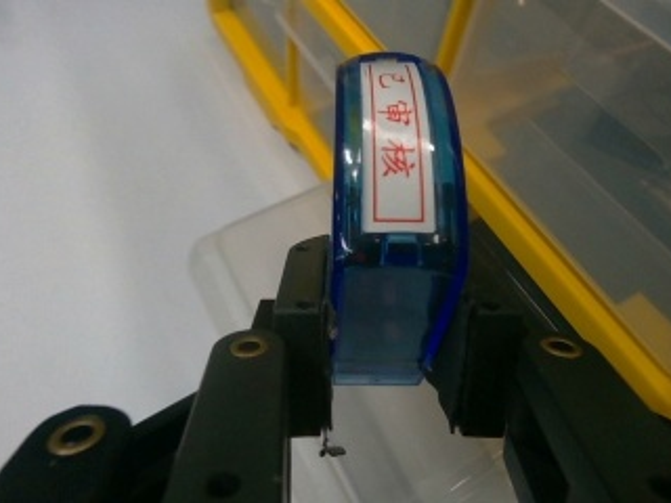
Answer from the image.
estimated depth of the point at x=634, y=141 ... 0.104 meters
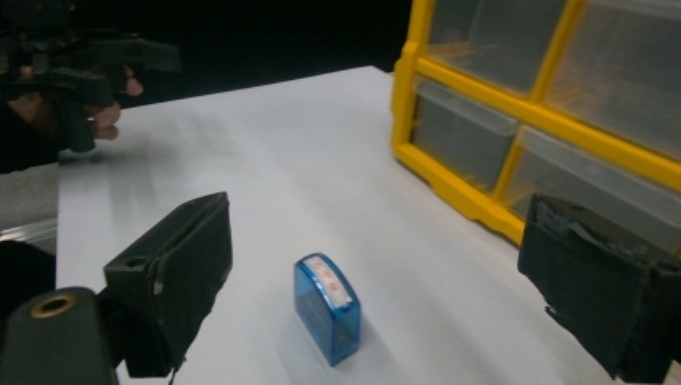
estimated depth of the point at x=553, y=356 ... 0.228 meters
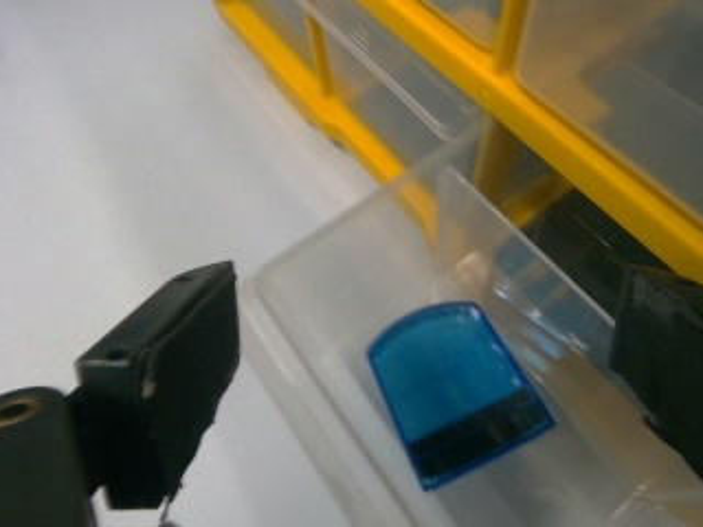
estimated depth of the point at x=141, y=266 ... 0.262 meters
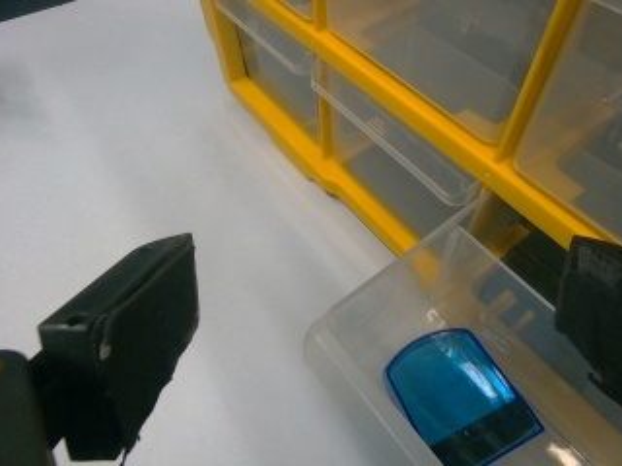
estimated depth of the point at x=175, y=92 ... 0.399 meters
